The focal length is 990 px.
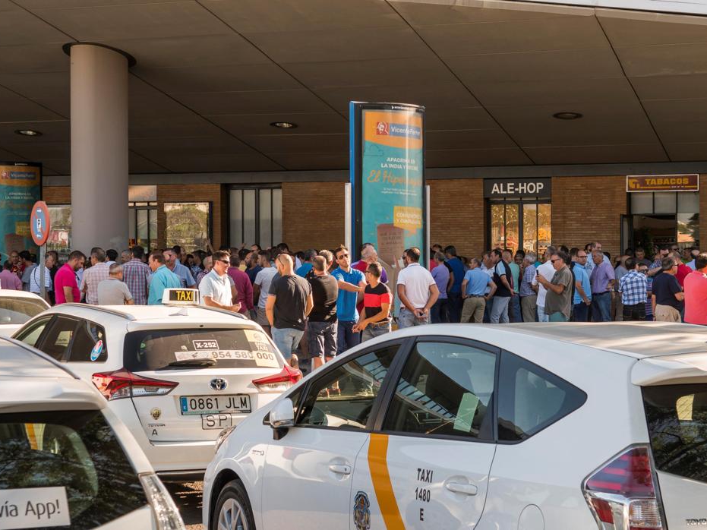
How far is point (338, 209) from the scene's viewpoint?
3084 cm

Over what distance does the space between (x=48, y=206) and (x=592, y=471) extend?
32.4 meters

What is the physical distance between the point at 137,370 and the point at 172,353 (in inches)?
11.6

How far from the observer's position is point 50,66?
59.9 ft

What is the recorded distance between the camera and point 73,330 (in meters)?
7.99

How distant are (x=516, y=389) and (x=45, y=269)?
630 inches

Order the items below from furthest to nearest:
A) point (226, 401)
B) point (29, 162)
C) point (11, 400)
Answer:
point (29, 162)
point (226, 401)
point (11, 400)

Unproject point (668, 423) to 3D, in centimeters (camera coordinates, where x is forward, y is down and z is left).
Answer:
(318, 50, -100)

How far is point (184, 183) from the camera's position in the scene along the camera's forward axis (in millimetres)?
31668

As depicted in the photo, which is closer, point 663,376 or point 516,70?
point 663,376

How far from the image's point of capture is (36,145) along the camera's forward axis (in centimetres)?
2687

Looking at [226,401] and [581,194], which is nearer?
[226,401]

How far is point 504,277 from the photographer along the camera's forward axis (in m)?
19.4

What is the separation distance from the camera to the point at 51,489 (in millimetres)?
2787

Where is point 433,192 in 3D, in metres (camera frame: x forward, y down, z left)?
(30.43, -2.22, -2.46)

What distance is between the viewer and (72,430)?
291 centimetres

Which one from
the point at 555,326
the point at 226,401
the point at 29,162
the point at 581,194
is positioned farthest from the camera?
the point at 581,194

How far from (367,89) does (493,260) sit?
428 centimetres

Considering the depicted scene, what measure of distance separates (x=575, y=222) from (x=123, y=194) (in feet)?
49.8

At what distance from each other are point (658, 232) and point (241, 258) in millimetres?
15443

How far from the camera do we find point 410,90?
64.9 feet

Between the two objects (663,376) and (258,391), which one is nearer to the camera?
(663,376)

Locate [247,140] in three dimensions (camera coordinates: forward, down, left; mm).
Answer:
(25780, -3246, 2743)
